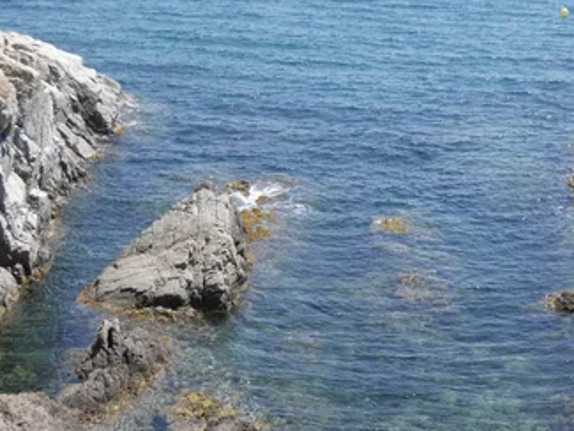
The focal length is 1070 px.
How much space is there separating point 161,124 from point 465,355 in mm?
34992

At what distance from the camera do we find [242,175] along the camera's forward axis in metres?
62.7

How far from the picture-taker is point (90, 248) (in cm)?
5278

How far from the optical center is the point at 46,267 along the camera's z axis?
5025cm

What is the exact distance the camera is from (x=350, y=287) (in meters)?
49.4

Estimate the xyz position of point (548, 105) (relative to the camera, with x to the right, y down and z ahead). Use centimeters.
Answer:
(1884, -797, 7668)

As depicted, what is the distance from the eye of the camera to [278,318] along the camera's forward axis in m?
46.4

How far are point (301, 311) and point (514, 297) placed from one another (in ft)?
32.4

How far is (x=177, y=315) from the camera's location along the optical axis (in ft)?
150

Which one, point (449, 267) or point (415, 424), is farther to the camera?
point (449, 267)

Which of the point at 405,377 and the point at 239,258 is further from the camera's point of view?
the point at 239,258

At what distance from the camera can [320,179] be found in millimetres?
62868

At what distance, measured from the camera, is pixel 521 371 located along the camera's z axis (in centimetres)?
4198

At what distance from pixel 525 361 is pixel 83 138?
33.9 metres

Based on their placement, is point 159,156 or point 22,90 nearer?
point 22,90

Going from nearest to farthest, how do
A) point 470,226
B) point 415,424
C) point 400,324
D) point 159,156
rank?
point 415,424 < point 400,324 < point 470,226 < point 159,156

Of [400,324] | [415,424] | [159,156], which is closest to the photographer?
[415,424]

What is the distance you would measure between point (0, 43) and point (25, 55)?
6.33 ft

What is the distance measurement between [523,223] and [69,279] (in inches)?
929

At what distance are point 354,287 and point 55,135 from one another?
21518 mm

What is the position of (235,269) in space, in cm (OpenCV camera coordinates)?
(-230, 244, 4859)

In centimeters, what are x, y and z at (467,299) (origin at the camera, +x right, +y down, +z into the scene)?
(818, 381, 4821)

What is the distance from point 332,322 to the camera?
46218 millimetres
